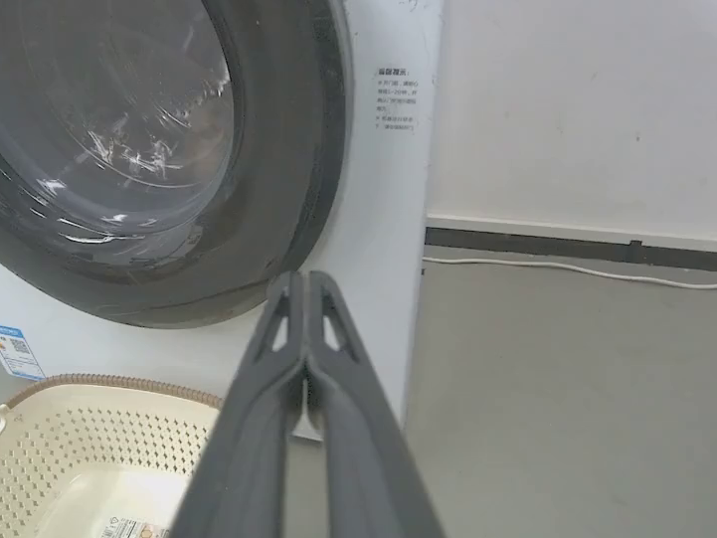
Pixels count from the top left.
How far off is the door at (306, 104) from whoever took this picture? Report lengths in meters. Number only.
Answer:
0.335
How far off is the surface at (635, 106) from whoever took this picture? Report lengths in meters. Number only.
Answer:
0.863
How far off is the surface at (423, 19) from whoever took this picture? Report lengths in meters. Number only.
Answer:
0.338
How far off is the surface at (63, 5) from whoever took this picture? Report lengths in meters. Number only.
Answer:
0.400
